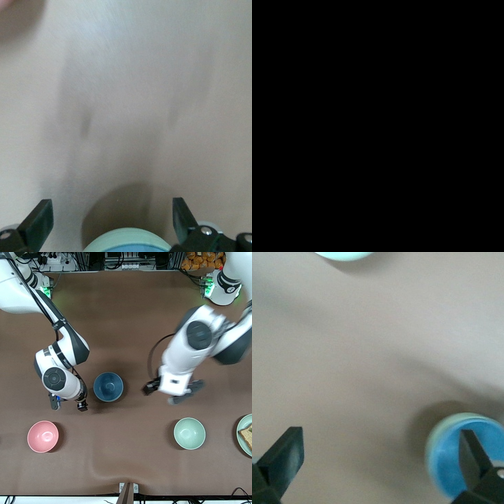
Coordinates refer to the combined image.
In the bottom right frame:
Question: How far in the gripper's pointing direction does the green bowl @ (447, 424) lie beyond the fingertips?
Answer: It's 10.0 in.

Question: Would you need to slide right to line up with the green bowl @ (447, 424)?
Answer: yes

